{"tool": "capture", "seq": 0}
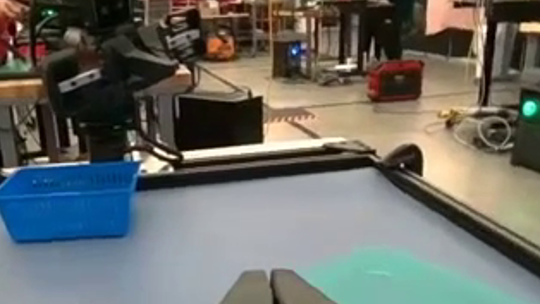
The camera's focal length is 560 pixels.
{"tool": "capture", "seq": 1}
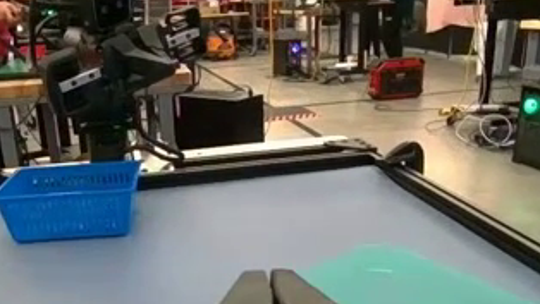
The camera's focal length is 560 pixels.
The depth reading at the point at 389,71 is 5.121 meters.
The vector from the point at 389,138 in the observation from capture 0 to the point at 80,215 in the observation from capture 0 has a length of 3.873 meters.
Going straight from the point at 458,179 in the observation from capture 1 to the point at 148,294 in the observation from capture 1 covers 3.227 meters.
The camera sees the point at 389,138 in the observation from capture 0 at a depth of 4.300 meters.
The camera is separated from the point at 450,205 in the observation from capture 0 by 0.635 meters.
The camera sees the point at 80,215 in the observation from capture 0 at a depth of 0.583 meters.
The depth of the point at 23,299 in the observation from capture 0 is 0.452 meters.
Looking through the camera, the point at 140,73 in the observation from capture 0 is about 0.564 meters away.
